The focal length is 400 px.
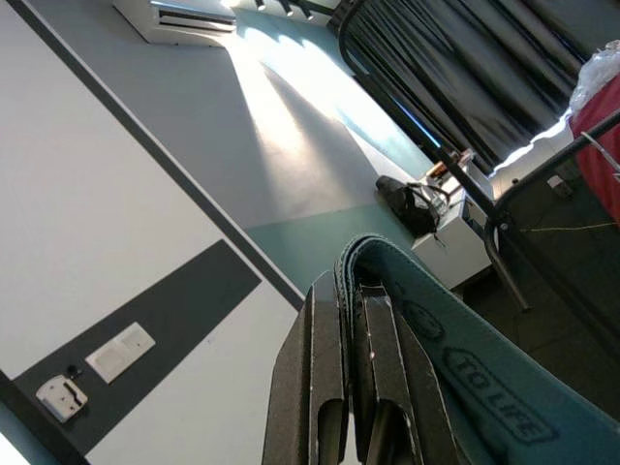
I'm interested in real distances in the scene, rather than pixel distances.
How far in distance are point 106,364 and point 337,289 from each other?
952mm

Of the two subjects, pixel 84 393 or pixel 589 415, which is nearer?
pixel 589 415

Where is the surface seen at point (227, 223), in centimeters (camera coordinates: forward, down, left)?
(139.7, -2.0, 30.9)

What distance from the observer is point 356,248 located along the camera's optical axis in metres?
0.10

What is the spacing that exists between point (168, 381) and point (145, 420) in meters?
0.10

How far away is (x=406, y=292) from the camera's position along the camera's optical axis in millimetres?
114

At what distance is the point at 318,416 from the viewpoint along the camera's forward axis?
0.212 feet

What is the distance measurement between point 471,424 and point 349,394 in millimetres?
56

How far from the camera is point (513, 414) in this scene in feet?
0.34

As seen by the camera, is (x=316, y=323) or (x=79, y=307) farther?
(x=79, y=307)

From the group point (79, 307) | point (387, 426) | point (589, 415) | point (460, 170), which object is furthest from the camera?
point (79, 307)

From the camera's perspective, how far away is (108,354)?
0.88 meters

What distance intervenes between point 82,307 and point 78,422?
251 millimetres

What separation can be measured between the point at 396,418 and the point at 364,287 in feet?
0.10

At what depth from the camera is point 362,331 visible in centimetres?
7.9

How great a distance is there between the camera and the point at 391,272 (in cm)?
11.3

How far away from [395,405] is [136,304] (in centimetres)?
104.8

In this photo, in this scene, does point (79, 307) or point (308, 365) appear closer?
point (308, 365)

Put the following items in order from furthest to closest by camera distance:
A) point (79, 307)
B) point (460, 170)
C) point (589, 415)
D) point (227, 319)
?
point (227, 319) > point (79, 307) > point (460, 170) > point (589, 415)

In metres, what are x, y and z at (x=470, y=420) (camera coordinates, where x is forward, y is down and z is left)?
(0.109, 0.054, -0.043)

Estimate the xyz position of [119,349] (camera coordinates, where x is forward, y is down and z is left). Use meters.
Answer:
(0.903, 0.279, 0.451)

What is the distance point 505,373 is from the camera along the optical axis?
0.10 meters

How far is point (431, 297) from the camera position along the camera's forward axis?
0.11 meters
